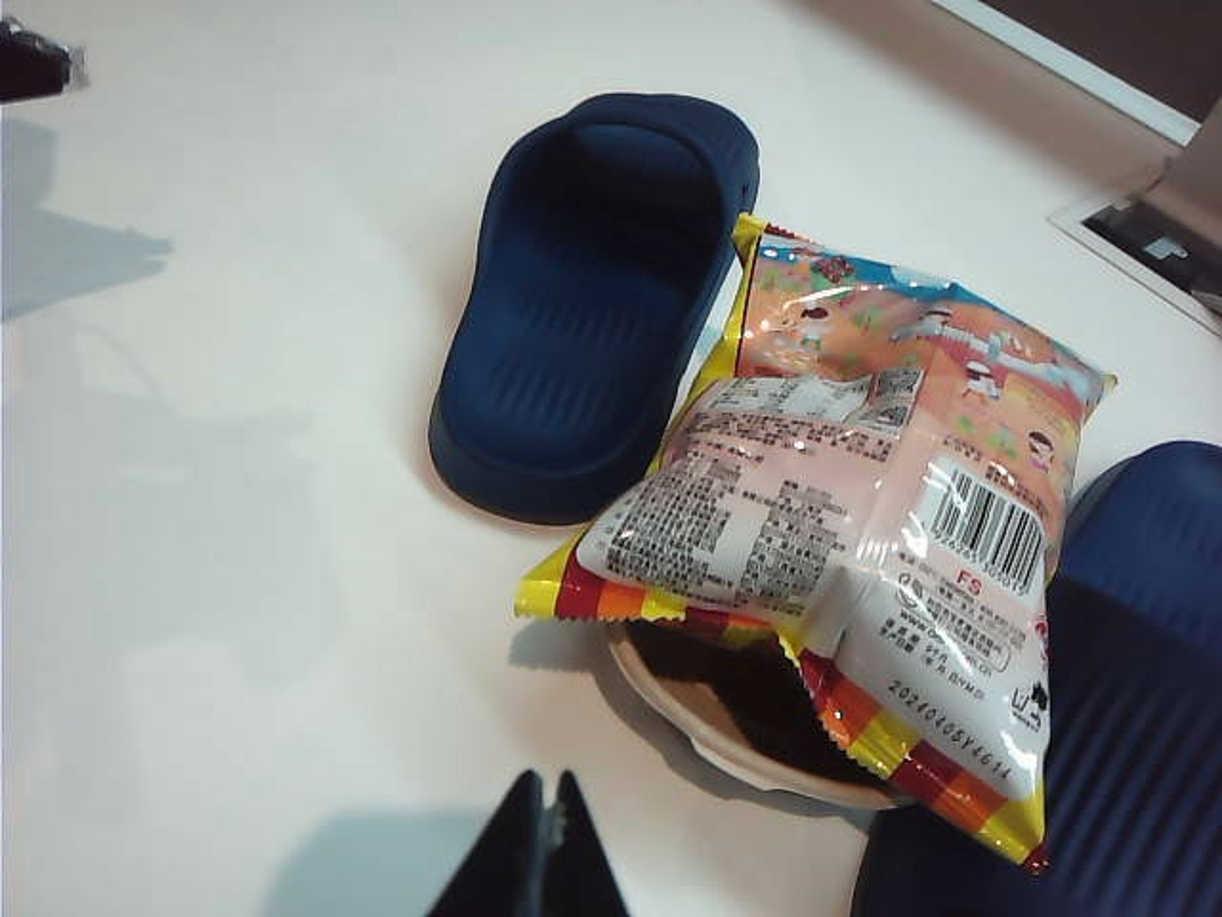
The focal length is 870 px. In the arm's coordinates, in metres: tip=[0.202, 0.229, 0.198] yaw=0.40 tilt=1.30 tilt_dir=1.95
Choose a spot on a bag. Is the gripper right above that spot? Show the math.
Bag: pixel (860, 516)
Spot straight below the gripper: below the picture
Offset right in the picture ≈ 0.070 m
Offset up in the picture ≈ 0.098 m
Picture right, in the arm's axes = (cos(yaw), sin(yaw)) = (cos(0.40), sin(0.40)) = (0.921, 0.389)
Picture up, in the arm's axes = (-sin(yaw), cos(yaw)) = (-0.389, 0.921)
Move = offset right * picture right + offset up * picture up = 0.070 * (0.921, 0.389) + 0.098 * (-0.389, 0.921) = (0.026, 0.117) m
Target = tip + move = (0.202, 0.229) + (0.026, 0.117) = (0.228, 0.346) m
Distance to move = sqrt(0.026^2 + 0.117^2) = 0.120 m
Lined up (within 0.02 m)? 0.120 >= 0.02, so no
